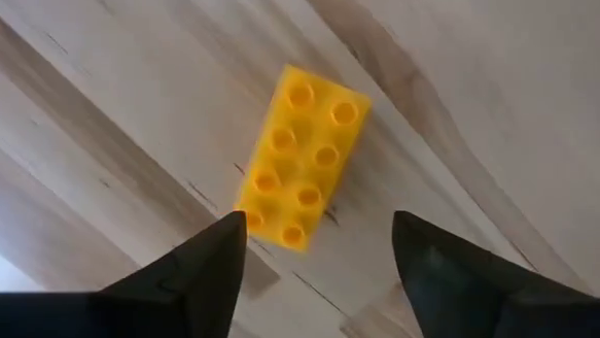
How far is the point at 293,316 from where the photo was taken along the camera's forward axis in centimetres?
16.2

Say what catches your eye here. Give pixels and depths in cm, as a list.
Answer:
- yellow brick (301, 158): 11.7 cm

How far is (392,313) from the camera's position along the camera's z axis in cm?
16.2

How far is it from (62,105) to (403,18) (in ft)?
0.454

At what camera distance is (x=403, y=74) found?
0.130 meters

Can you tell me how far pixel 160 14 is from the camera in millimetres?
123

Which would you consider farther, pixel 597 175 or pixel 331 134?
pixel 597 175

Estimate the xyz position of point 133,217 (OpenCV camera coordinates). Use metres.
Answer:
(-0.074, 0.022, 0.146)

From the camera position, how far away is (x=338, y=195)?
0.144 m

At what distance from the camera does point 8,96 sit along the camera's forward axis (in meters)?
0.130

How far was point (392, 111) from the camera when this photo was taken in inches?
5.29

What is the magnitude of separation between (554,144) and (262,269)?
13.6cm

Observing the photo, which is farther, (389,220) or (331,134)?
(389,220)

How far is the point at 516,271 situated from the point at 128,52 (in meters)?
0.141

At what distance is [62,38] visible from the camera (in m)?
0.124

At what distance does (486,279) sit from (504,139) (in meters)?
0.094

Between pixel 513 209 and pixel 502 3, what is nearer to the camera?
pixel 502 3

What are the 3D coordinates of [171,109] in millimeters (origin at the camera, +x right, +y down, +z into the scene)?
(-52, -24, 133)
